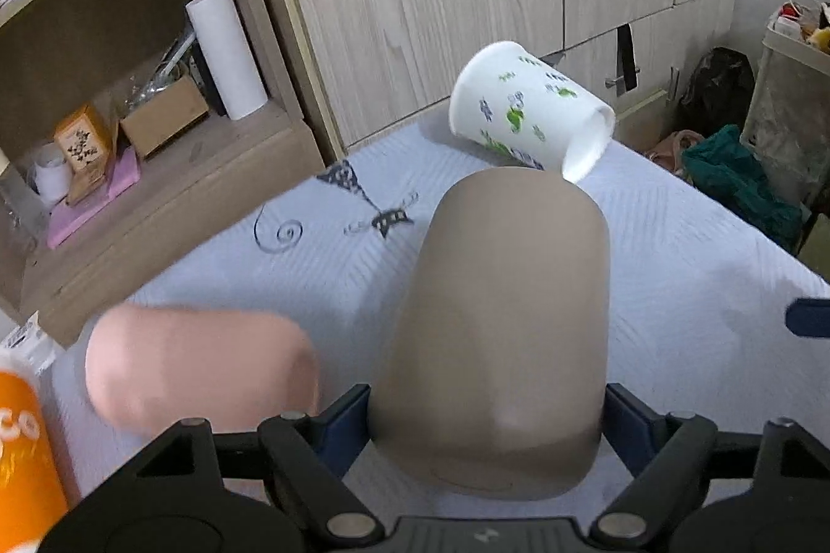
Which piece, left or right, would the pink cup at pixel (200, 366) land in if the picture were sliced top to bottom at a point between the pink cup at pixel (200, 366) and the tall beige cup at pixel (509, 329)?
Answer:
left
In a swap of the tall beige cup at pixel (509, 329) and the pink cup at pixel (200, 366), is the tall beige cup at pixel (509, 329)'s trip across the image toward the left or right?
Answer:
left
